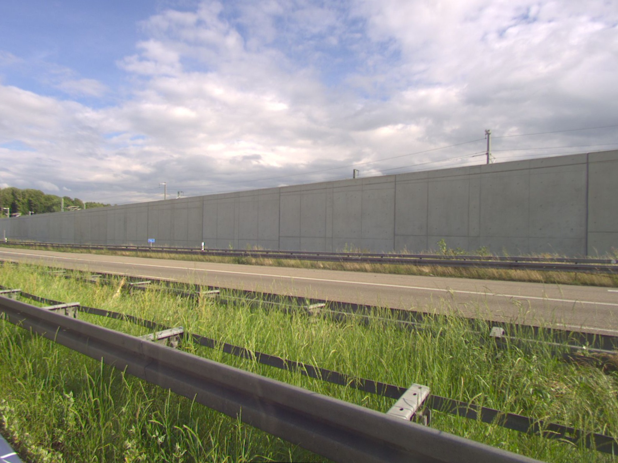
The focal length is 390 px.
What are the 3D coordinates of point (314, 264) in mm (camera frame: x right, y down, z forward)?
(331, 1897, 22817)

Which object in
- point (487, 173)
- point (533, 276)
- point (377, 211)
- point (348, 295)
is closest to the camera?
point (348, 295)

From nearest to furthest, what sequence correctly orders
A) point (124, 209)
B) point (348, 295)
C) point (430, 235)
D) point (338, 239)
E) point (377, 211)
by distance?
point (348, 295) < point (430, 235) < point (377, 211) < point (338, 239) < point (124, 209)

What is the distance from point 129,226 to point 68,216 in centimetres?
1849

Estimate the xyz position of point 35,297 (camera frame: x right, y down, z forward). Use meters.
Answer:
(-4.19, 0.98, 5.63)

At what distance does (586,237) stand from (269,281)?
16204 millimetres

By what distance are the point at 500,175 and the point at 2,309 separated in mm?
23197

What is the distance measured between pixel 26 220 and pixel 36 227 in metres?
5.38

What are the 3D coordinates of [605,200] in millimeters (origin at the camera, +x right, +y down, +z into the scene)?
(14257, -1462, 19640)

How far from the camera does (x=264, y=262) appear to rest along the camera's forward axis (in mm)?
24345

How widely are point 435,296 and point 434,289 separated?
1.96 metres

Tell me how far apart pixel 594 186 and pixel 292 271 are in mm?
15371

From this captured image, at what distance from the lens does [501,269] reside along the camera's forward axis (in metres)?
16.7

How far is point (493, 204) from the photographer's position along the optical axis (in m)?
22.5

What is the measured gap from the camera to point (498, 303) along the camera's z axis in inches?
387

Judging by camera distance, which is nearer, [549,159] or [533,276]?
[533,276]

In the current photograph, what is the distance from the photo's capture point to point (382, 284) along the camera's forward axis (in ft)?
45.7

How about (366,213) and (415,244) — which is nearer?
(415,244)

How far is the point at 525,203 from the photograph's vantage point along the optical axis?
70.8 ft

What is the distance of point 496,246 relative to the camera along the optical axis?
2232 cm

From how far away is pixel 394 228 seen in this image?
84.9 ft

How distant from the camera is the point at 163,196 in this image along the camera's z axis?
77114 millimetres

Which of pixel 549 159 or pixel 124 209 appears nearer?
pixel 549 159
